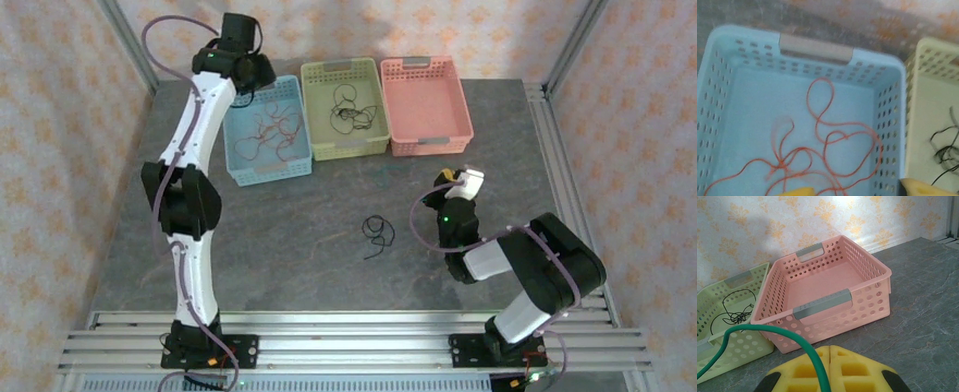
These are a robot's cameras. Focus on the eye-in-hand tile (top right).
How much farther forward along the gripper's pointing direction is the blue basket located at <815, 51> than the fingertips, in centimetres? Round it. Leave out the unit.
18
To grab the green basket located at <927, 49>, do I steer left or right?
right
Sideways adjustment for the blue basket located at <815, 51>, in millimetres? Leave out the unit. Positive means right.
-45
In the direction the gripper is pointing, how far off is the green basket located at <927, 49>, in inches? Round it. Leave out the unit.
9
